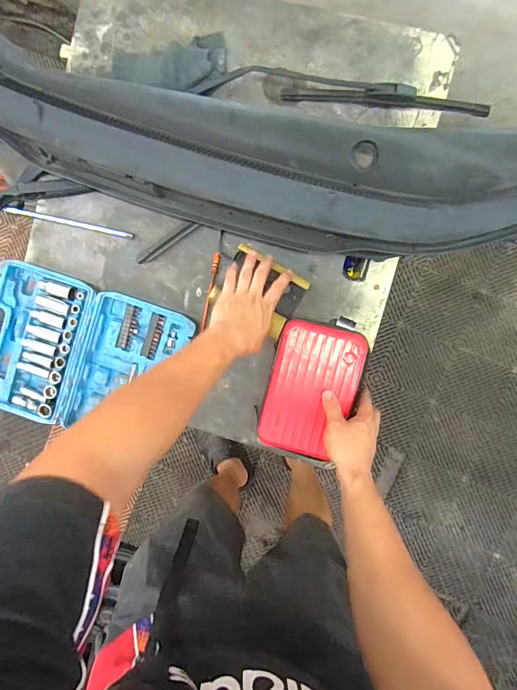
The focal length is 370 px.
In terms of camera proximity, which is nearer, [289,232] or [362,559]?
[362,559]

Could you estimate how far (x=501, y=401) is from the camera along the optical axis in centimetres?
124.3

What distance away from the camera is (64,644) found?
211mm

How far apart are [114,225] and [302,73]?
0.430m

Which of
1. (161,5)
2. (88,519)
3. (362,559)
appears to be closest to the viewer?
(88,519)

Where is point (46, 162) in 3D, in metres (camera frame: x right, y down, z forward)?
(-0.373, -0.321, 0.643)

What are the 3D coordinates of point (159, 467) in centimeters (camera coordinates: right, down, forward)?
(-37.2, 45.8, 137.0)

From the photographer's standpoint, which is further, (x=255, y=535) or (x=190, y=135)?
(x=255, y=535)

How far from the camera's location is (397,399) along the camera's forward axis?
1.279m

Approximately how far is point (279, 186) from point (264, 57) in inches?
10.67

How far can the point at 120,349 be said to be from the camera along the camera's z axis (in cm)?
67.3

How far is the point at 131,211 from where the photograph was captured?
0.686m

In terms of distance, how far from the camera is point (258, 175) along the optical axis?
1.901 feet

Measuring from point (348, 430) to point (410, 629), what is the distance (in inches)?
9.06

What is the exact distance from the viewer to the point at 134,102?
62.5cm

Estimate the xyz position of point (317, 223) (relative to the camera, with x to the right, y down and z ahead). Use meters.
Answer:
(0.097, -0.200, 0.603)

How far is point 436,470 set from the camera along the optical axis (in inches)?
49.78

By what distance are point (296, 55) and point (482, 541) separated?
4.982 ft

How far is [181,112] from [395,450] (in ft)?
3.886

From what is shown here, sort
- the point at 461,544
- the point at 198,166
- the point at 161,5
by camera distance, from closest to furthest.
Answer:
the point at 198,166
the point at 161,5
the point at 461,544

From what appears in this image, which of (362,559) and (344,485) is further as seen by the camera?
(344,485)

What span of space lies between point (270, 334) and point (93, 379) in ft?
1.133

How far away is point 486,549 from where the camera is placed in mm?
1263
